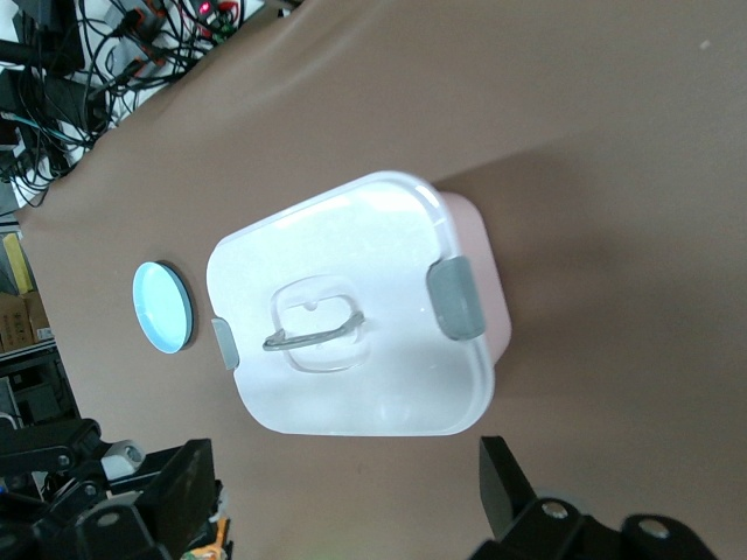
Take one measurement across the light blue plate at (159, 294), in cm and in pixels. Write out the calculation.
Actual size ~ 18.1 cm
Opposite edges: (148, 263), (177, 350)
Apparent size = sqrt((177 - 148)**2 + (350 - 263)**2) = 92 px
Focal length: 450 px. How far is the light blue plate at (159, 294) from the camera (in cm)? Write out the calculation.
Depth = focal length * actual size / apparent size = 450 * 18.1 / 92 = 88.5 cm
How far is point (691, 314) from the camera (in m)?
0.401
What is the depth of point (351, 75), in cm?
54.7
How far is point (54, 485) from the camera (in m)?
0.219
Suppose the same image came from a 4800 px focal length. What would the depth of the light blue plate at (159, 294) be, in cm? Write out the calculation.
Depth = focal length * actual size / apparent size = 4800 * 18.1 / 92 = 944.3 cm
